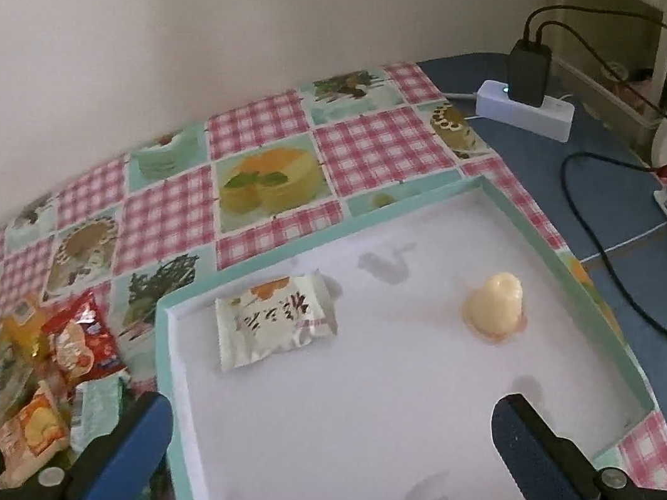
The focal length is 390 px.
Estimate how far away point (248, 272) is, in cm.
29.5
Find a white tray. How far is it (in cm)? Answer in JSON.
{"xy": [560, 265], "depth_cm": 23.8}
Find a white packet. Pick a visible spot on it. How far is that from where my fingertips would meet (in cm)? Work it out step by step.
Where the fingertips would meet: pixel (332, 388), depth ≈ 12.9 cm
White packet: pixel (274, 327), depth ≈ 26.2 cm
Forward = object depth − fingertip depth = 26.2 − 12.9 = 13.3 cm
Right of the fingertips ≈ -3.8 cm
Down from the fingertips ≈ -0.5 cm
Straight-line distance = √(forward² + right² + down²) = √(13.3² + (-3.8)² + (-0.5)²) = 13.8 cm
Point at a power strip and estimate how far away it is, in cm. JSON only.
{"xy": [525, 109], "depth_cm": 35.1}
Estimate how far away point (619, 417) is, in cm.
19.0
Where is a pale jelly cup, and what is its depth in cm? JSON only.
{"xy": [495, 306], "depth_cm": 22.8}
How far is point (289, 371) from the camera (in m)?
0.262
